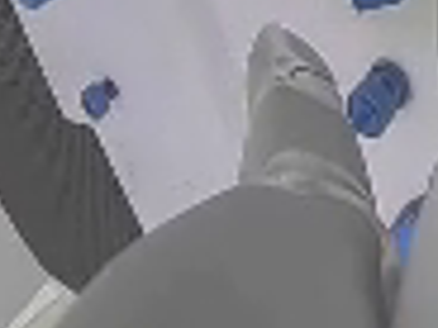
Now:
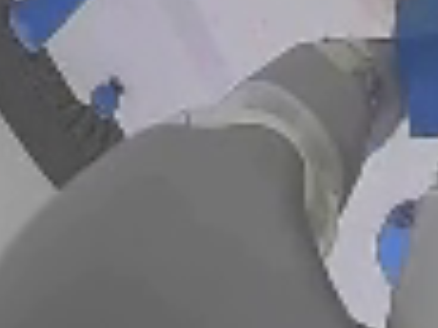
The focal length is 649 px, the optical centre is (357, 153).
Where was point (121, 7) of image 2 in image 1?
out of view
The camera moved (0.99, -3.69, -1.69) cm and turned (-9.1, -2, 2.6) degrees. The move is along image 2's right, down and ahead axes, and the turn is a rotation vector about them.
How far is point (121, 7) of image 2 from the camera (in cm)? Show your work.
In image 1: out of view, so can't triangulate
Depth by eye ≈ 23.9 cm
